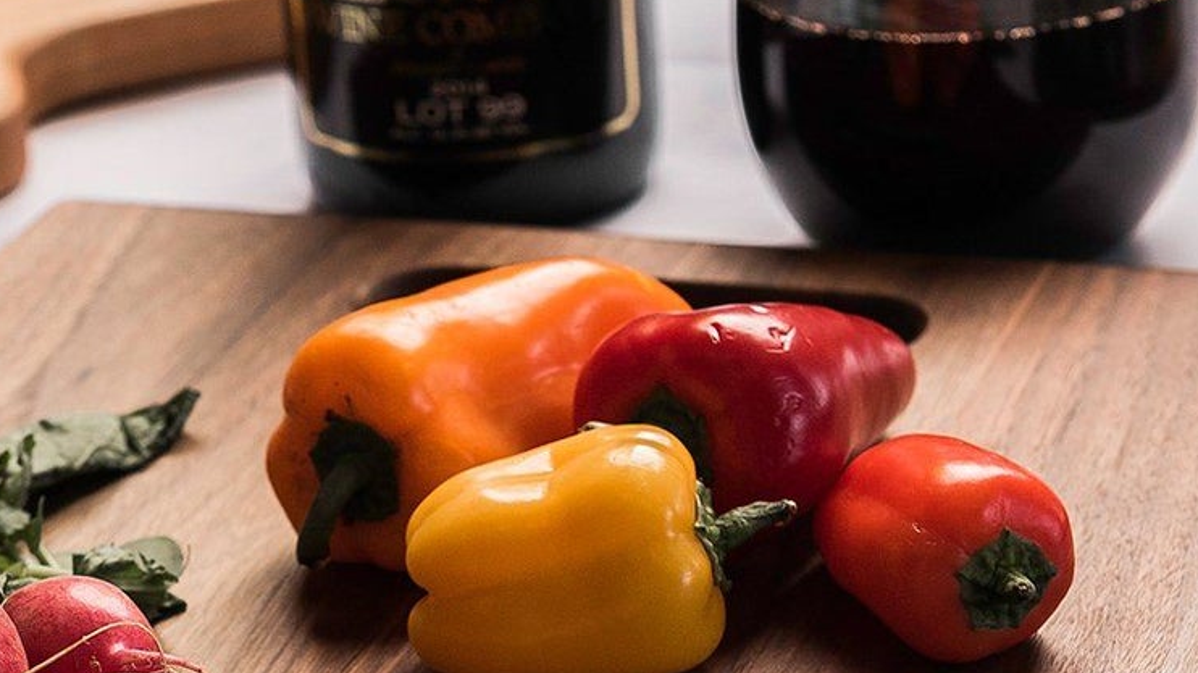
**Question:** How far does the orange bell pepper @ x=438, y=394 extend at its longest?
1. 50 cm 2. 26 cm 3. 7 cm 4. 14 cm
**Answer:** 3

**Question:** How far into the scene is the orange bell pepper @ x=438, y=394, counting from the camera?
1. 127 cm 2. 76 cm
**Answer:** 2

